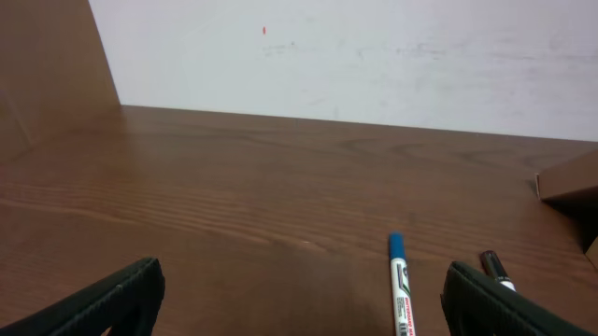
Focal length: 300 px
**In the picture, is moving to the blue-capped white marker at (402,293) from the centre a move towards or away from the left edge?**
away from

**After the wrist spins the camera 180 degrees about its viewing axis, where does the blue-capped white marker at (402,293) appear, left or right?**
left

